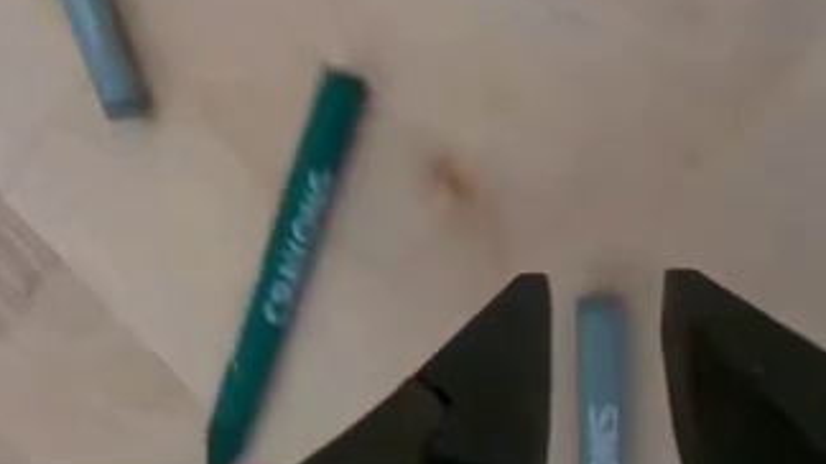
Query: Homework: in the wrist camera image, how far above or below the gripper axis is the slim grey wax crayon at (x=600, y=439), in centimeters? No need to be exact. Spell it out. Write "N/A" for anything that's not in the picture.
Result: Four centimetres down
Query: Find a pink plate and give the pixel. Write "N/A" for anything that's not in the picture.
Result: N/A
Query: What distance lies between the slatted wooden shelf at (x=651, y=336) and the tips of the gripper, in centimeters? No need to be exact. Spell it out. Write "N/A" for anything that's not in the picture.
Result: N/A
